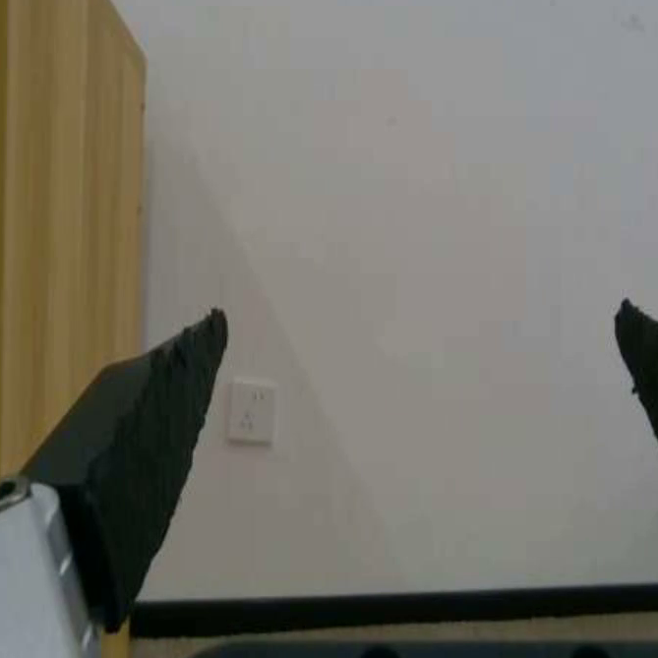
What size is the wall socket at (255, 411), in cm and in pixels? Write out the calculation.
Actual size ≈ 8.5 cm
Edges: (228, 411), (274, 411)
Size in pixels = 274 − 228 = 46 px
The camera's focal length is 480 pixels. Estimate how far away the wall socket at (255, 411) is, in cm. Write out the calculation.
Depth = focal length × actual size ÷ size in pixels = 480 × 8.5 ÷ 46 = 88.7 cm
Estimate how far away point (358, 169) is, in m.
0.924
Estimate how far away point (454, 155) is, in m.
0.956
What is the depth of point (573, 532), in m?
1.046
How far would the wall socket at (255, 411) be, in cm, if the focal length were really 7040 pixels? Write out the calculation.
Depth = focal length × actual size ÷ size in pixels = 7040 × 8.5 ÷ 46 = 1300.9 cm
